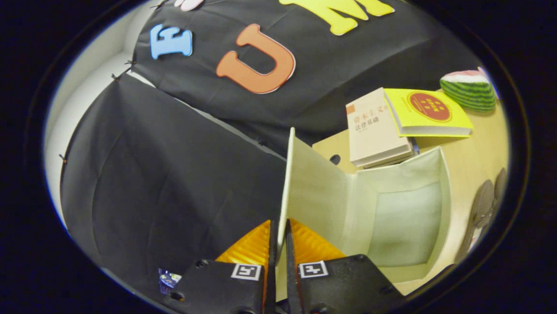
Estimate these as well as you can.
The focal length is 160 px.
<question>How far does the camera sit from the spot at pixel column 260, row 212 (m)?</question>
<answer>0.771 m</answer>
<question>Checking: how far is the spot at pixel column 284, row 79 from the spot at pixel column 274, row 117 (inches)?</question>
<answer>9.1 in</answer>
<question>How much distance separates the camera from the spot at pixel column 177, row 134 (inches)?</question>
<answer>26.0 in</answer>
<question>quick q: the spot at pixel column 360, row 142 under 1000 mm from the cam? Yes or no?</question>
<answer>yes</answer>
